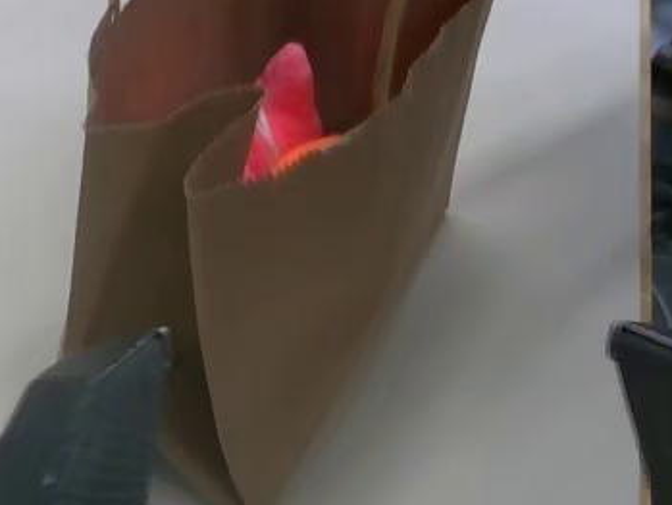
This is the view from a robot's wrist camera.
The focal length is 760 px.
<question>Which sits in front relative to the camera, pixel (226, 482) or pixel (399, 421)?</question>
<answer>Pixel (226, 482)</answer>
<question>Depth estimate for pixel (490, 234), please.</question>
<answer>Approx. 40 cm</answer>
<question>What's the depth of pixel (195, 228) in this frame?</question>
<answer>Approx. 17 cm</answer>
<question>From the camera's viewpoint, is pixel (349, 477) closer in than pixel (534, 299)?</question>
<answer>Yep</answer>
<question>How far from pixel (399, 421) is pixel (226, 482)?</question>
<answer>Approx. 8 cm</answer>
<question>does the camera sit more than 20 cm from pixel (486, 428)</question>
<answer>Yep</answer>
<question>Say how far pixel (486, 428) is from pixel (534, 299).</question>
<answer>Approx. 8 cm</answer>
